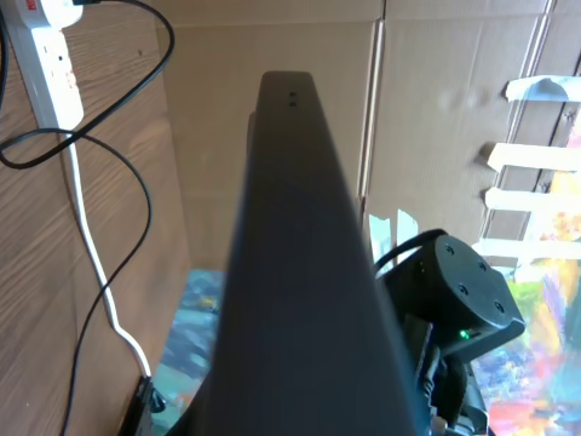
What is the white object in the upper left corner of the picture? A power strip
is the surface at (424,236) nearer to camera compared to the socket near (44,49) yes
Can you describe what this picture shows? A blurry dark gripper part fills the middle of the view, with a wood-grain surface, a white power strip and black and white cables on the left, and brown cardboard, a colourful painted surface and a black robot part on the right.
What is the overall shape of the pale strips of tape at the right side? Long, thin rectangles
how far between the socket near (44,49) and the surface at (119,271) around 31.4 cm
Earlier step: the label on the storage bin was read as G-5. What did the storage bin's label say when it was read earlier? G-5
